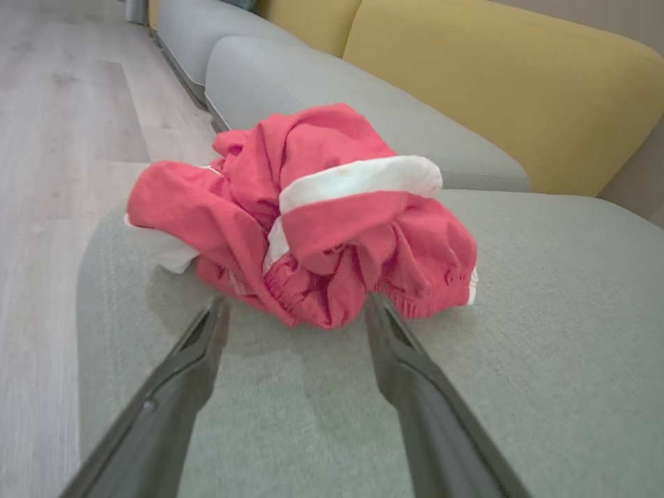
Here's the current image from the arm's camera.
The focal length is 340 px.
Do you think the spot at pixel (39,276) or the spot at pixel (603,306) is closer to the camera?
A. the spot at pixel (603,306)
B. the spot at pixel (39,276)

A

Can you tell how far the spot at pixel (96,25) is from the camera?
A. 639.1 centimetres
B. 389.6 centimetres
C. 144.8 centimetres
D. 237.6 centimetres

D

Kindly provide the distance between the spot at pixel (603,306) and the spot at pixel (395,193).
A. 30.2 centimetres
B. 5.0 centimetres
C. 9.1 centimetres
D. 16.6 centimetres

A

Assess if the spot at pixel (10,120) is at a larger distance from the camera than the spot at pixel (573,451).
A. No
B. Yes

B

How far does the camera sit from the spot at pixel (395,193)?
A. 7.5 centimetres
B. 4.7 centimetres
C. 19.3 centimetres
D. 12.0 centimetres

C

Judging from the image, how far is the spot at pixel (39,276) from the spot at pixel (573,451)?
A. 167.8 centimetres
B. 82.3 centimetres

B

Depth of the spot at pixel (120,131) from the viewer?
A. 118.5 centimetres
B. 72.8 centimetres
C. 193.0 centimetres

A

